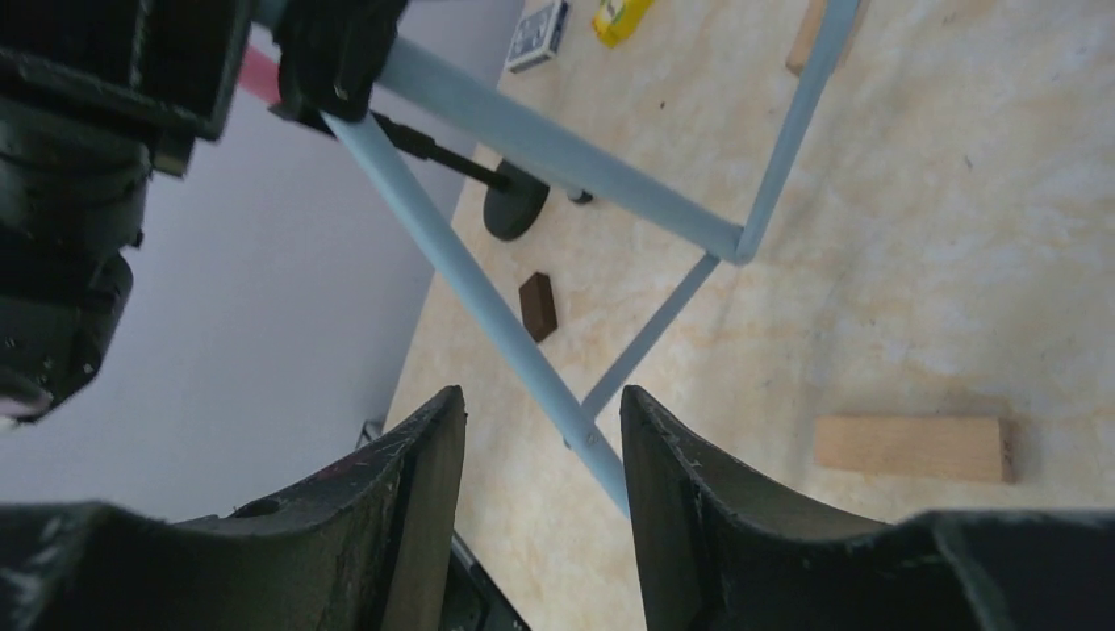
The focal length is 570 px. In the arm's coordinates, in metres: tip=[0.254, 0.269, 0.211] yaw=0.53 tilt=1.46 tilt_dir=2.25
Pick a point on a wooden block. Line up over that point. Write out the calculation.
Wooden block: pixel (953, 447)
Going straight down, the gripper lands at: (884, 496)
Offset right in the picture: about 0.037 m
Offset up in the picture: about 0.011 m
Picture right, in the arm's axes = (cos(yaw), sin(yaw)) = (cos(0.53), sin(0.53)) = (0.863, 0.506)
Picture up, in the arm's axes = (-sin(yaw), cos(yaw)) = (-0.506, 0.863)
Move = offset right * picture right + offset up * picture up = 0.037 * (0.863, 0.506) + 0.011 * (-0.506, 0.863) = (0.026, 0.028) m
New position = tip + move = (0.254, 0.269) + (0.026, 0.028) = (0.280, 0.297) m
Length of the move = sqrt(0.026^2 + 0.028^2) = 0.038 m
Lined up before moving (within 0.02 m)? 0.038 >= 0.02, so no
